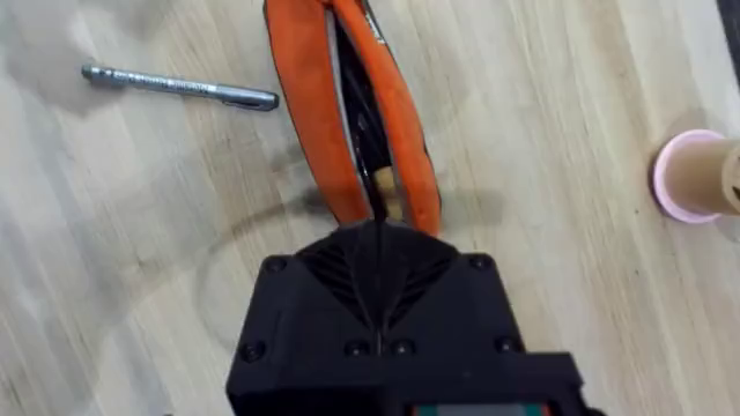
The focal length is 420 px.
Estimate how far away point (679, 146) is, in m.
0.35
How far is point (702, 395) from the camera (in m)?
0.38
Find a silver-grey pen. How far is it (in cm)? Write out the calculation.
Location: (250, 98)
Endpoints: (82, 73), (277, 103)
Span in the image = √((277 − 82)² + (103 − 73)²) = 197 px
Real span ≈ 14.3 cm
Distance = focal length × real span ÷ span in the image = 420 × 14.3 ÷ 197 = 30.5 cm
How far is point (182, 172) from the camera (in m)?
0.33
